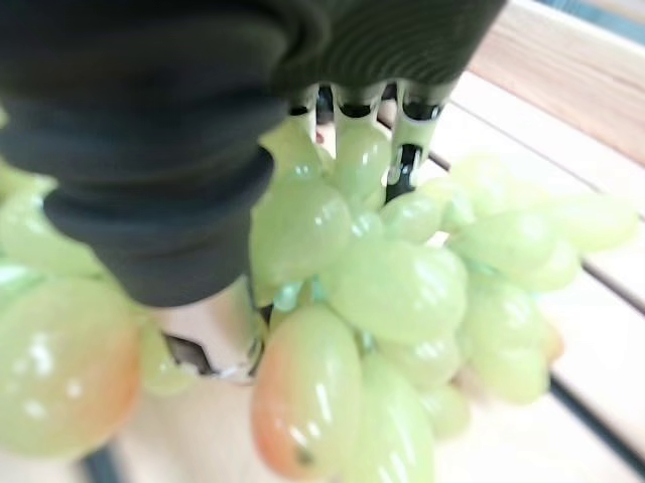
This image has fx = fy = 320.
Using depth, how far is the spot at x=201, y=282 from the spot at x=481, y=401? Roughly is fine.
13 cm
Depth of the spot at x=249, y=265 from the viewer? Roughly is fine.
7 cm
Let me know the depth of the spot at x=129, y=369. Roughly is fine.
10 cm
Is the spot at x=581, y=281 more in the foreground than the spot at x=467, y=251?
no
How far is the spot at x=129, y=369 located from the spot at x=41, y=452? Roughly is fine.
3 cm
